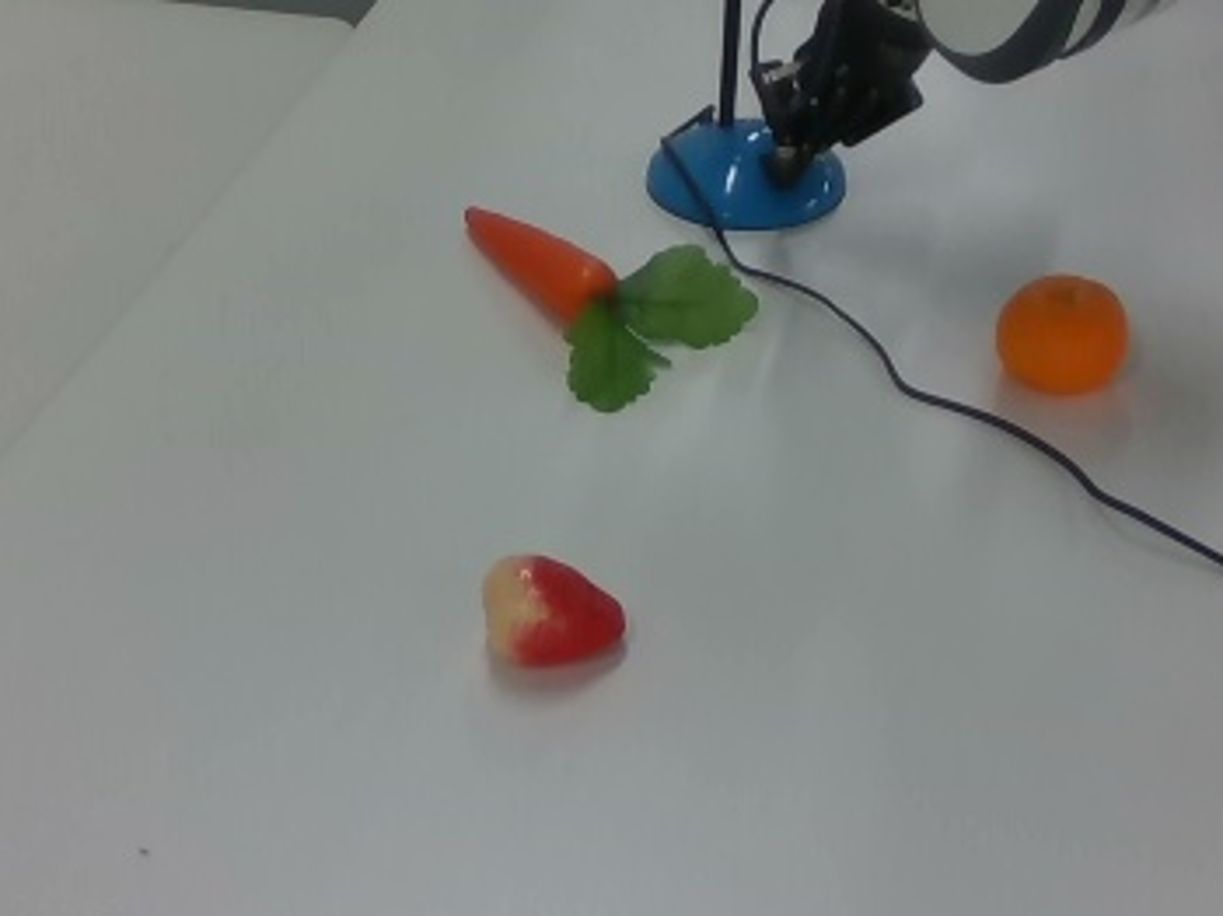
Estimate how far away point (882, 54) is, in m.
1.307
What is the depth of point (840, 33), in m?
1.312
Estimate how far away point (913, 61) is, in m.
1.316
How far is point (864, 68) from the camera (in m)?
1.316
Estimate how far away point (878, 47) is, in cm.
130.2
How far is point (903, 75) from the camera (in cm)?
132.4
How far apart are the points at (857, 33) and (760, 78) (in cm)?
7.4
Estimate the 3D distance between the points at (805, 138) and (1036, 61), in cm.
27.5
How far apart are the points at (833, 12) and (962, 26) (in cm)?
19.2
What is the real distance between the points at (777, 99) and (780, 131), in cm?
3.3
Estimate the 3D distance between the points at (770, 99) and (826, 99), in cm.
3.9
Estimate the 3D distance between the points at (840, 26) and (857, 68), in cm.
2.8
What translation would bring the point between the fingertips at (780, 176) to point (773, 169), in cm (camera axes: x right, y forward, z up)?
-0.8, -2.0, 0.2
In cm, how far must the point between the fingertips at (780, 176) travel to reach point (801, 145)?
4.7
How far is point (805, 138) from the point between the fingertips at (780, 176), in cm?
5.3
